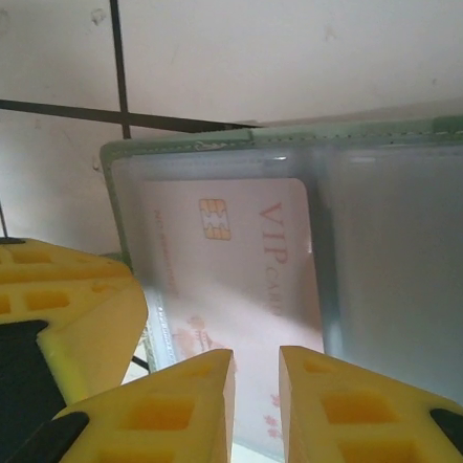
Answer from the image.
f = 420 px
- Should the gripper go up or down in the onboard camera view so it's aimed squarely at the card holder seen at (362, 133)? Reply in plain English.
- Shift up.
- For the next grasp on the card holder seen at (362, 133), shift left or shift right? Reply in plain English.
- Easy: right.
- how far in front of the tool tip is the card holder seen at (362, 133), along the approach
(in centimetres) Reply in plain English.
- 2.0 centimetres along the approach axis.
